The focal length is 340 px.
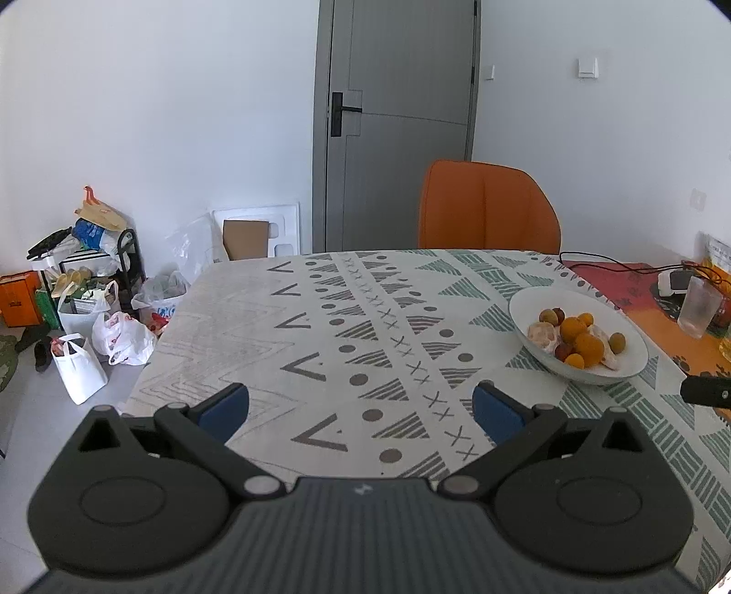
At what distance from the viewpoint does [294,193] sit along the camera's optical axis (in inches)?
65.30

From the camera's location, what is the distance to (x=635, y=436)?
63mm

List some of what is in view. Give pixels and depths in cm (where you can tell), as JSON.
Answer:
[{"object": "white bowl", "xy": [526, 304], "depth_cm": 42.2}, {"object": "grey door", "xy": [402, 114], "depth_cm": 155.6}, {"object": "clear glass", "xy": [699, 309]}, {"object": "charger", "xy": [674, 279]}]

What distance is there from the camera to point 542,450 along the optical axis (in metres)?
0.07

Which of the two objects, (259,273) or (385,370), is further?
(259,273)

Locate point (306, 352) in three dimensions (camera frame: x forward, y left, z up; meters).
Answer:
(0.356, 0.060, -0.050)

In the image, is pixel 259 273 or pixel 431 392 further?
pixel 259 273

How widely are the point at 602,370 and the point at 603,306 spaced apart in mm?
128

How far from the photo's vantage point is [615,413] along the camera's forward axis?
0.07 metres

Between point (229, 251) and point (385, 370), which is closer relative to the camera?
point (385, 370)

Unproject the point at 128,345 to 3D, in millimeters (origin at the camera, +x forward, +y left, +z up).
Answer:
(1188, 995, -170)

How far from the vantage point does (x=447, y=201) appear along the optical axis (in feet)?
2.75

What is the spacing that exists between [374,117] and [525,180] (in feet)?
3.15

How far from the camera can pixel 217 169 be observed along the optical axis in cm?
149.9

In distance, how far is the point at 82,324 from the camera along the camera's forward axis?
115.9 centimetres

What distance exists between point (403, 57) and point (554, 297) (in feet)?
5.19

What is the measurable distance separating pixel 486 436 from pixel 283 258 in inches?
17.47

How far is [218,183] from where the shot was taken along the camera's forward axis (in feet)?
5.04
